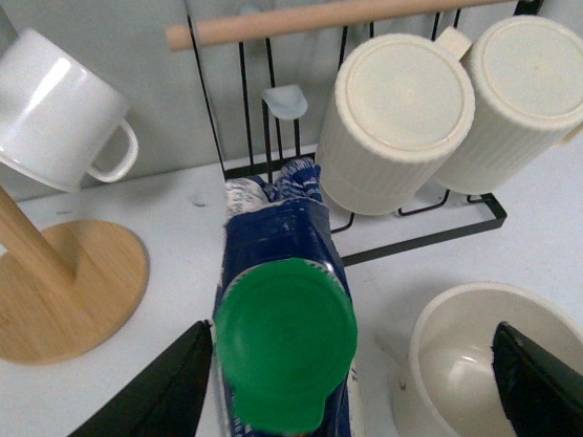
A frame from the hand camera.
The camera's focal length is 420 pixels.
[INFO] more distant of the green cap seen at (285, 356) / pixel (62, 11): pixel (62, 11)
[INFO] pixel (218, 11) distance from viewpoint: 29.8 centimeters
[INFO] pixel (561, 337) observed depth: 21.3 centimeters
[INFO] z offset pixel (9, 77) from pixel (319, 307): 14.4 centimeters
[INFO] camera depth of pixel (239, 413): 7.9 centimeters
